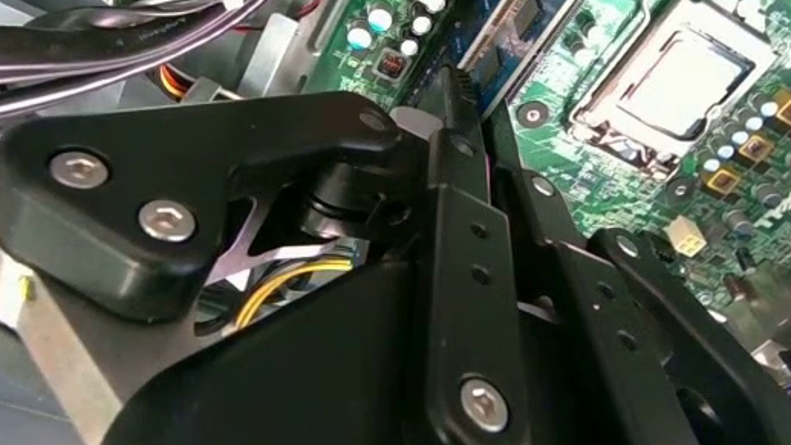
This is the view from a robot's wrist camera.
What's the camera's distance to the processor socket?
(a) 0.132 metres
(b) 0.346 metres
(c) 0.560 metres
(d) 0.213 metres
d
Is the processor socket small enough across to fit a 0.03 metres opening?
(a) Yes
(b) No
b
